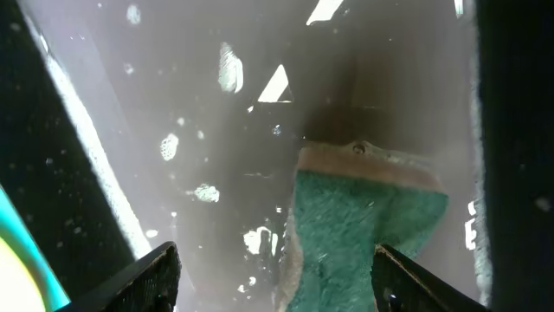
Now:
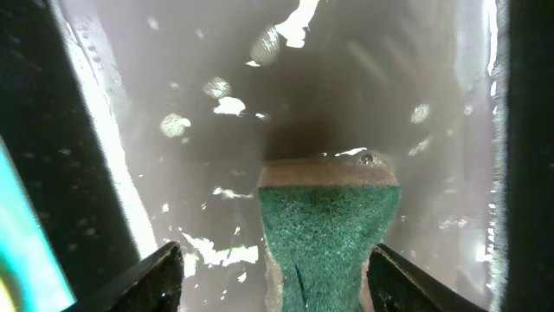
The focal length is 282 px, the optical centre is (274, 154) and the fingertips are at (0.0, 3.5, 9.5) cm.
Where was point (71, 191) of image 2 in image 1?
[55, 195]
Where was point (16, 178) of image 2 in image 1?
[1, 187]
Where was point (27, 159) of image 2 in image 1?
[9, 171]
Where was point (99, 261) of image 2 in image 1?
[89, 255]
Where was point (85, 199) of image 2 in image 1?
[70, 202]
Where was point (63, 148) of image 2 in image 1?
[47, 158]
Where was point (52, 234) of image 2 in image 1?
[36, 234]
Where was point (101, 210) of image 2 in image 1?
[87, 210]
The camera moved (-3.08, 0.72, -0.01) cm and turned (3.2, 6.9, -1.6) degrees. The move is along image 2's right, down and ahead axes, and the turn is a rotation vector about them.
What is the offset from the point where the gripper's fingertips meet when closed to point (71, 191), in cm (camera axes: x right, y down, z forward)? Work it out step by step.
Match in image 1: (55, 195)
Lens distortion: small
Without the rotation = (55, 195) rotated by (-3.2, -6.9, 1.6) degrees = (-10, 209)
Parallax in x = -10 − 71 = -81 px
Pixels from centre = -10 − 274 = -284 px
Depth = (focal length × move right − pixels from centre × move ahead) ÷ parallax = (282 × (-3.08) − (-284) × (-0.01)) ÷ (-81) = (-868.56 − 2.84) ÷ (-81) = -871.4 ÷ (-81) = 10.8 cm
Right of the camera = (x − centre x) × depth ÷ focal length = (71 − 274) × 10.8 ÷ 282 = -7.8 cm
Down from the camera = (y − centre y) × depth ÷ focal length = (191 − 154) × 10.8 ÷ 282 = 1.4 cm
Offset = (right, down, depth) − fingertips = (-7.8, 1.4, 10.8) − (0.0, 3.5, 9.5) = (-7.8, -2.1, 1.3) cm
Is that point where the fingertips would close? no
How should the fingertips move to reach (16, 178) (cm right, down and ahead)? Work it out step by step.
Match in image 1: (1, 187)
Lens distortion: small
Without the rotation = (1, 187) rotated by (-3.2, -6.9, 1.6) degrees = (-78, 200)
Parallax in x = -78 − 16 = -94 px
Pixels from centre = -78 − 274 = -352 px
Depth = (focal length × move right − pixels from centre × move ahead) ÷ parallax = (282 × (-3.08) − (-352) × (-0.01)) ÷ (-94) = (-868.56 − 3.52) ÷ (-94) = -872.08 ÷ (-94) = 9.3 cm
Right of the camera = (x − centre x) × depth ÷ focal length = (16 − 274) × 9.3 ÷ 282 = -8.5 cm
Down from the camera = (y − centre y) × depth ÷ focal length = (178 − 154) × 9.3 ÷ 282 = 0.8 cm
Offset = (right, down, depth) − fingertips = (-8.5, 0.8, 9.3) − (0.0, 3.5, 9.5) = (-8.5, -2.7, -0.2) cm
Is that point where the fingertips would close? no
